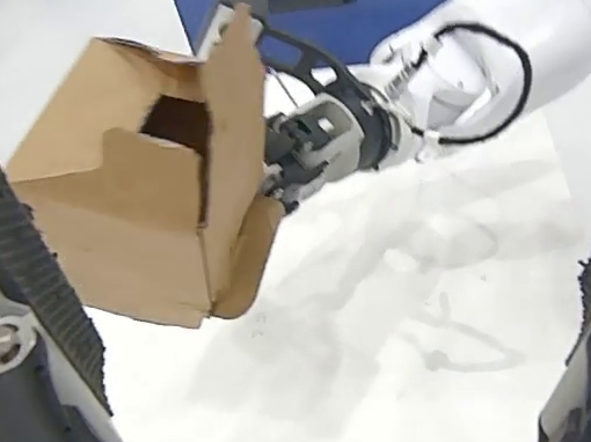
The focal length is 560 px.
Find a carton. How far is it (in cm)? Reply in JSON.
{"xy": [138, 174], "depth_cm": 21.3}
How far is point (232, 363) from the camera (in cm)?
44.4
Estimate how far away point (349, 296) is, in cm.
47.7
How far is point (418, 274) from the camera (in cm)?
48.2
